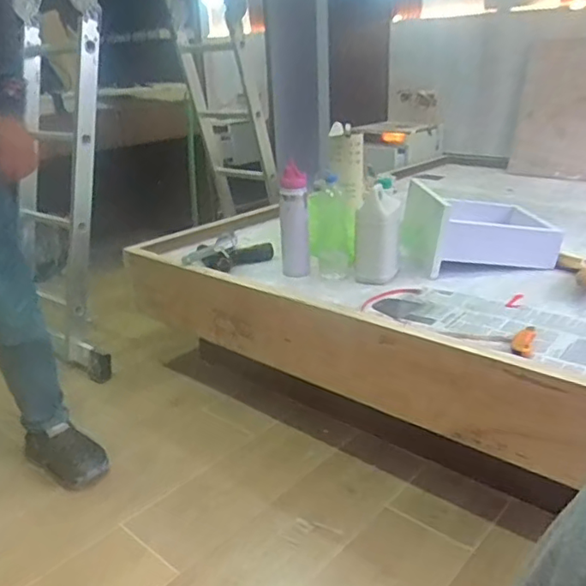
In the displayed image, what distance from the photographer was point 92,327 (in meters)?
2.29

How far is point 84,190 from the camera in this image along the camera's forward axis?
1.97 m

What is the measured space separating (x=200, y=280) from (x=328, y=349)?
0.46 meters

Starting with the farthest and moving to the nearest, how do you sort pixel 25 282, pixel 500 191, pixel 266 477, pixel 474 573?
pixel 500 191, pixel 266 477, pixel 25 282, pixel 474 573

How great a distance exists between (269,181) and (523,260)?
122.8 centimetres

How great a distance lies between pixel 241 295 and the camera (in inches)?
57.85

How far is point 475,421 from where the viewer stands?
3.645 feet

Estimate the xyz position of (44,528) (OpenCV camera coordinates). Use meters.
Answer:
(-0.525, 0.498, 1.239)

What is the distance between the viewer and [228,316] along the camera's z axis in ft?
5.03

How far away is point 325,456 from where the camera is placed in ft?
4.75

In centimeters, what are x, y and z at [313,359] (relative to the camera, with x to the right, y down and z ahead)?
(4.6, 15.1, 133.4)

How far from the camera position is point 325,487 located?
133.7 cm

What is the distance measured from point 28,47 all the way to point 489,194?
6.366 feet

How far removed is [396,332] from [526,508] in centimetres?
48.1

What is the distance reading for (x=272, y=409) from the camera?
1.66 m

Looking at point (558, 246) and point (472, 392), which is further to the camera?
point (558, 246)

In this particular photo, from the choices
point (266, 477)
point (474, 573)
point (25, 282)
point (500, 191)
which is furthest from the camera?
point (500, 191)

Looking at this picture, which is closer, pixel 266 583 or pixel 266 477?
pixel 266 583

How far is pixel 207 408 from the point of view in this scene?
1667 mm

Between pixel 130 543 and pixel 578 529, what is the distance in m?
1.15

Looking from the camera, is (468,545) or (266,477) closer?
(468,545)

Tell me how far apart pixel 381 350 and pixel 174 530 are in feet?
1.90

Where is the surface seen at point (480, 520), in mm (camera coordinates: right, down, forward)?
(396, 481, 1238)
